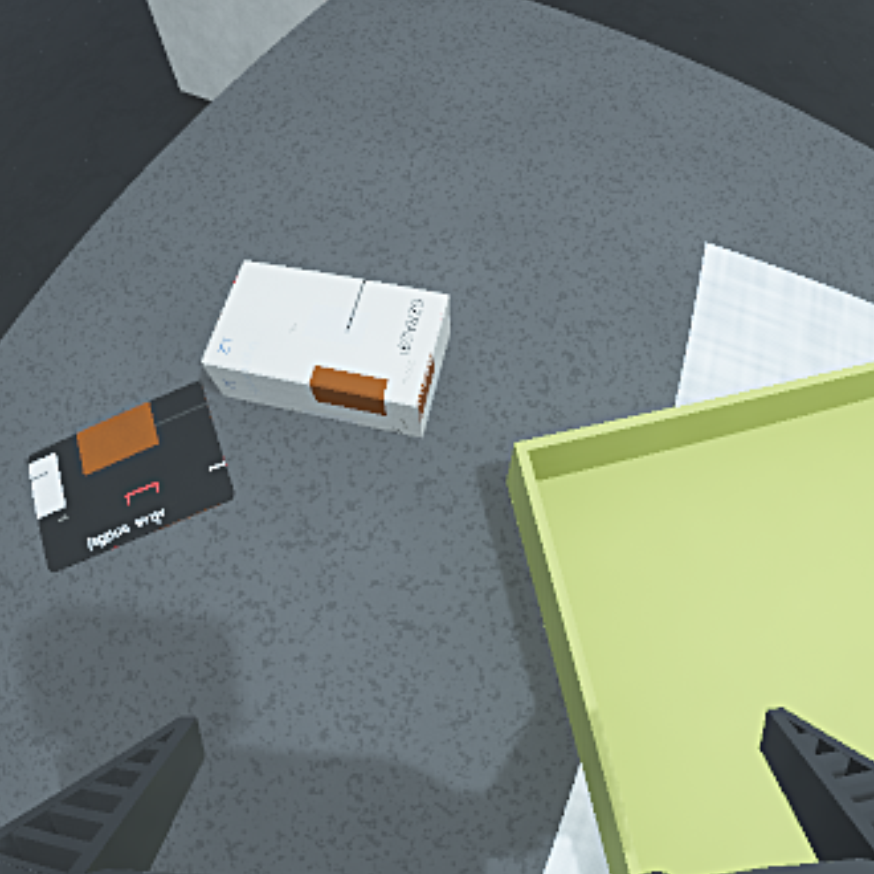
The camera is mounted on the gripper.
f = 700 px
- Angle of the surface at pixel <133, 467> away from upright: 90 degrees
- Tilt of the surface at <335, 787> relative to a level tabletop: 0 degrees
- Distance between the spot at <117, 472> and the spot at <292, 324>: 9.5 centimeters
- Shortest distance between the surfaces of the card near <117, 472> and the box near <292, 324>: 0.7 centimeters
